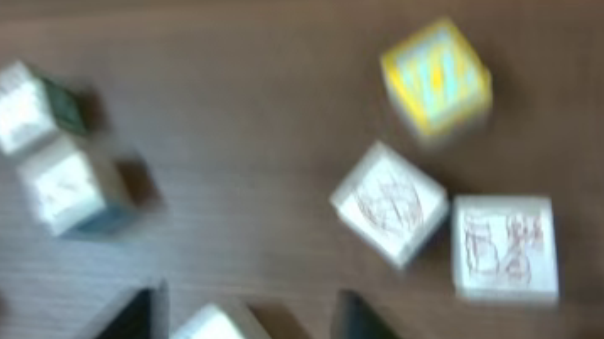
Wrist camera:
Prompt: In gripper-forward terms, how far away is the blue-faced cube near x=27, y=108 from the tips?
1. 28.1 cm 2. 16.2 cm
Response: 2. 16.2 cm

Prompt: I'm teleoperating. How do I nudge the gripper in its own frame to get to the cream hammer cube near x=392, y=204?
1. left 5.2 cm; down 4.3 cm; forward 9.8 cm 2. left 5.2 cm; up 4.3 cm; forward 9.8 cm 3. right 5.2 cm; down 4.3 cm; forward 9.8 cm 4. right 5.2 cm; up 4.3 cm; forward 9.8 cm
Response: 3. right 5.2 cm; down 4.3 cm; forward 9.8 cm

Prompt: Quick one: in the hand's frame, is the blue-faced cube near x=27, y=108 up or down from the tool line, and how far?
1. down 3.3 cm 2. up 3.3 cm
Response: 1. down 3.3 cm

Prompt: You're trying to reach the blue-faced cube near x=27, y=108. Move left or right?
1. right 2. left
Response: 2. left

